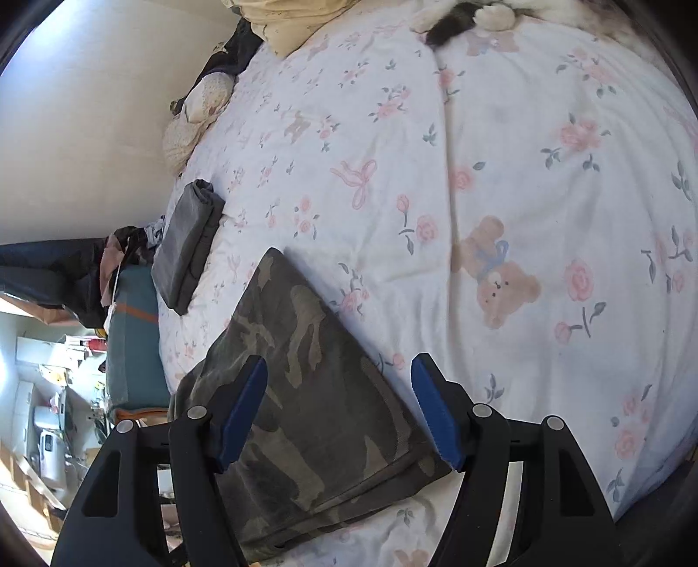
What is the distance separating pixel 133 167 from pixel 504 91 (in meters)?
1.64

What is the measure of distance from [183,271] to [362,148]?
1.445 ft

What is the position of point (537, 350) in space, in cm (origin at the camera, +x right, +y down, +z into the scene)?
(9.4, 2.9, 10.0)

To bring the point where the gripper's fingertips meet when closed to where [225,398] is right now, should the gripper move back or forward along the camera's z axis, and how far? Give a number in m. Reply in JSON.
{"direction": "back", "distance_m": 0.050}

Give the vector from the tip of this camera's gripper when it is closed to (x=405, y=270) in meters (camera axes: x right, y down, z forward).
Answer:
(0.040, -0.049, 0.033)

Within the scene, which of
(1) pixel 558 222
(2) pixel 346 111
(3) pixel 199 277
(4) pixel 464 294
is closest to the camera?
(1) pixel 558 222

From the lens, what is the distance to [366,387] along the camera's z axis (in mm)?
170

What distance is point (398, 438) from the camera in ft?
0.47

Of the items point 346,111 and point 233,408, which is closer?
point 233,408

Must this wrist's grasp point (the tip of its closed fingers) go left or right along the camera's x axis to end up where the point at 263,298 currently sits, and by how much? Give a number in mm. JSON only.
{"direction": "left", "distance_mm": 78}

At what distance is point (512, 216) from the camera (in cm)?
11.5

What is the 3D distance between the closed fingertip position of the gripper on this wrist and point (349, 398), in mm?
64

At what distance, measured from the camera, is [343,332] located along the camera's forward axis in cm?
19.5

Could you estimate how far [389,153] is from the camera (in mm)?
180

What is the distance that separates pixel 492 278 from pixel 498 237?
0.072ft

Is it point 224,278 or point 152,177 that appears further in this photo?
point 152,177

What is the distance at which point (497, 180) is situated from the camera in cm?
12.1

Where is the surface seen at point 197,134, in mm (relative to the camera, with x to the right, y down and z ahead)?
(-588, -647, 863)

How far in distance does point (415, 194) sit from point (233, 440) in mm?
165

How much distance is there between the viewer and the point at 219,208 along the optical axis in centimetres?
44.5

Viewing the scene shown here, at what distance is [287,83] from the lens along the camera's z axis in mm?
349

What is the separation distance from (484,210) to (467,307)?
55 mm

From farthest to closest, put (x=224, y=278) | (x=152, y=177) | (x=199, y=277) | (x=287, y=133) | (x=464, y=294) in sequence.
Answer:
(x=152, y=177), (x=199, y=277), (x=224, y=278), (x=287, y=133), (x=464, y=294)

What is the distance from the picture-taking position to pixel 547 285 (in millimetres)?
100

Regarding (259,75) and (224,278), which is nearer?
(224,278)

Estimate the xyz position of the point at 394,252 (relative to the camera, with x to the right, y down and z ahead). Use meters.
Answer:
(0.036, -0.024, 0.170)

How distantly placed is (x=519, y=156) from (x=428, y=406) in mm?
137
